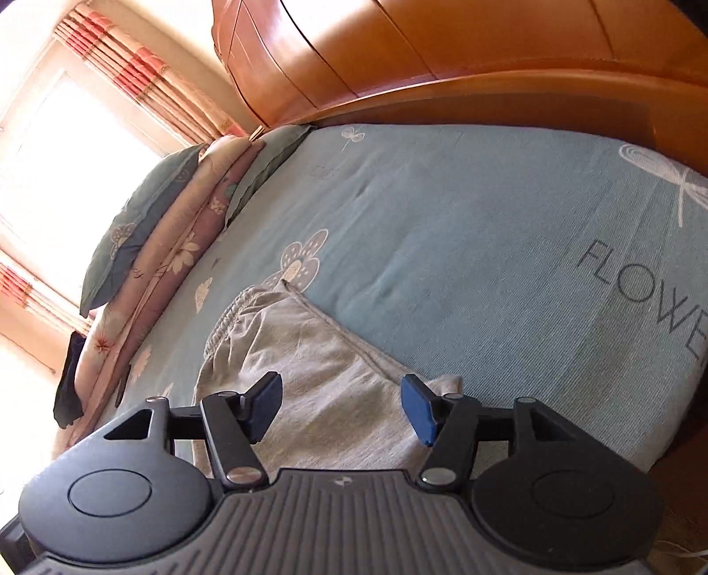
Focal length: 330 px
| pixel of the striped curtain | (132, 74) |
| the surface at (570, 397) distance to camera (meters) | 0.141 |
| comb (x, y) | comb not found |
| depth at the printed flower @ (300, 261) (meters) | 0.449 |
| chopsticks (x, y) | no chopsticks visible |
